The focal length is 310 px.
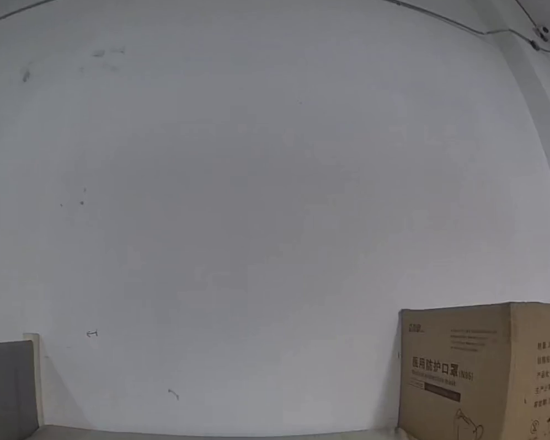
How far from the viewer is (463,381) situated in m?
0.760

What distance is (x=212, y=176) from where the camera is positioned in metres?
1.285

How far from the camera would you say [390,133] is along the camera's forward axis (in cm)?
148.5

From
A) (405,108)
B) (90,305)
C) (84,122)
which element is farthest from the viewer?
(405,108)

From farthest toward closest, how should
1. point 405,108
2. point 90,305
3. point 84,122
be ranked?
point 405,108, point 84,122, point 90,305

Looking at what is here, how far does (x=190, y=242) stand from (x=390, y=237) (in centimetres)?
83.5

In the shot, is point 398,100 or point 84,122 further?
point 398,100

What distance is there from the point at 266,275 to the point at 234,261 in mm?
133

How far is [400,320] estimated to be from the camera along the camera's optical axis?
1.204 m

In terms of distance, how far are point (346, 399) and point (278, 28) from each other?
1.906m

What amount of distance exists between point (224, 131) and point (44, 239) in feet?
2.987

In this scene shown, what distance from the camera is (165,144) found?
1.309 m

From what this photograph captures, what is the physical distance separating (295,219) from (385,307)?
0.516 meters

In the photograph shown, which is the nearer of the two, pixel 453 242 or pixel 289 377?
pixel 289 377

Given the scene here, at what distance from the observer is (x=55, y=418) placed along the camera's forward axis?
0.870 m

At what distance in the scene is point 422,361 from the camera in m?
0.998

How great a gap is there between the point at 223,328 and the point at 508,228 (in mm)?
1574

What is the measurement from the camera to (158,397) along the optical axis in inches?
38.41

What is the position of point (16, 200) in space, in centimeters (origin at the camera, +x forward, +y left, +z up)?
(114.9, 118.5, 17.2)

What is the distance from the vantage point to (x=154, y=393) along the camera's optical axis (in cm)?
98.0

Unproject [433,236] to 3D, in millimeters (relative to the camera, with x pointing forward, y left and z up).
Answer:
(1344, -729, -42)

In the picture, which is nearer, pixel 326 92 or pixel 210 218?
pixel 210 218

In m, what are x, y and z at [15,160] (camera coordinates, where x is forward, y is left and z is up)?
(1.212, 1.257, 0.387)
